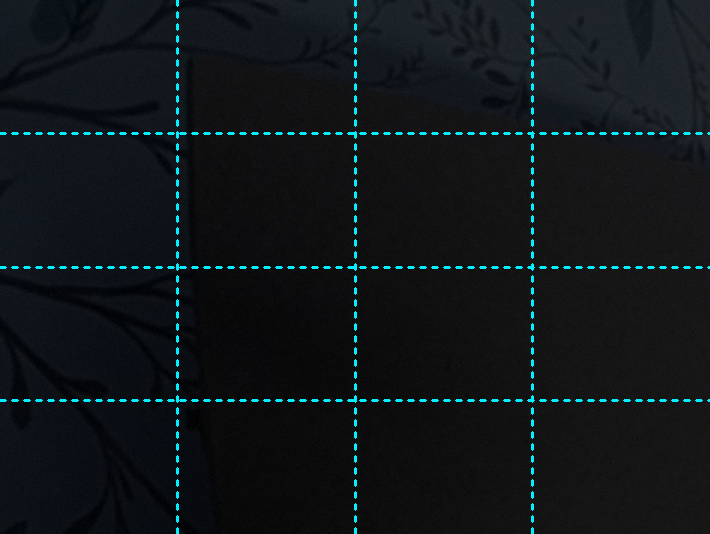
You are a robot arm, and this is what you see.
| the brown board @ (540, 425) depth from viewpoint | 161 mm |
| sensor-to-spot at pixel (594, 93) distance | 205 mm |
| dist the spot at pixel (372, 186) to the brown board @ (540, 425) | 59 mm |
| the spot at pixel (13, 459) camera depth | 116 mm |
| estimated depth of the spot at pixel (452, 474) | 146 mm |
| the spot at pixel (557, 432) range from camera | 163 mm |
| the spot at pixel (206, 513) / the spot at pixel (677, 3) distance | 204 mm |
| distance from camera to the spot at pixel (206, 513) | 132 mm |
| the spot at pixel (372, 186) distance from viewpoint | 146 mm |
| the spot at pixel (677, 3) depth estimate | 237 mm |
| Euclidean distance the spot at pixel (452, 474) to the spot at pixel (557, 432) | 29 mm |
